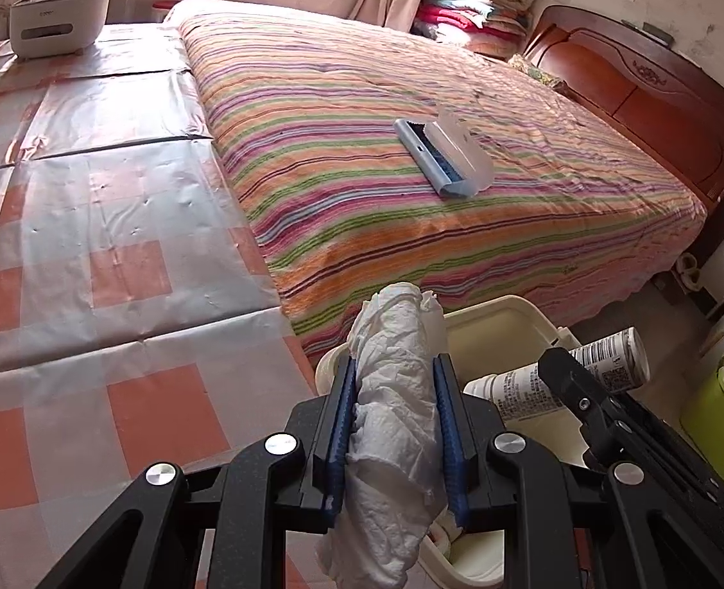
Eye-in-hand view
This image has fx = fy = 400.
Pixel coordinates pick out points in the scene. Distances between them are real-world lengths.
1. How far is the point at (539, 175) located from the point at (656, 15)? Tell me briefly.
Around 2.05 metres, point to point.
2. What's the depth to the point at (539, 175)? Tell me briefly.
Roughly 0.61 metres from the viewpoint.
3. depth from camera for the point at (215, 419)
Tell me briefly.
0.19 metres or so.
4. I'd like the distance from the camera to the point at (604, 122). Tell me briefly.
1.69 metres, roughly.
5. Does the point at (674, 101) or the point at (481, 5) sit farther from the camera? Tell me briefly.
I think the point at (481, 5).
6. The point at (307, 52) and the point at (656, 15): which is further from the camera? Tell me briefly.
The point at (656, 15) is farther.
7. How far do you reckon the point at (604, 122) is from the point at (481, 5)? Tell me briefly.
approx 1.09 metres
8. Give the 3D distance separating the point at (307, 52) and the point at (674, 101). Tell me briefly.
The distance is about 1.95 metres.
